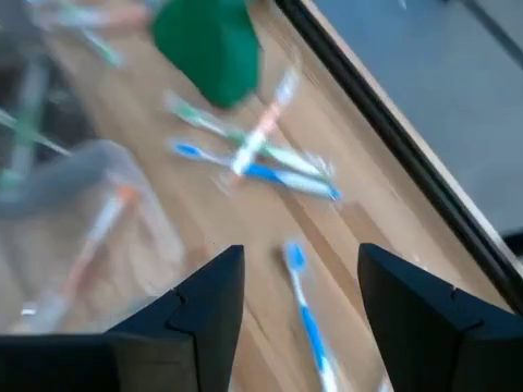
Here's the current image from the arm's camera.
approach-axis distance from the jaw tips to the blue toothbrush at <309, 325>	178 mm
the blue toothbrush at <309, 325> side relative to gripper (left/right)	right
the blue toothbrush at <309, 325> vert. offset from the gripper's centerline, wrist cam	down 181 mm
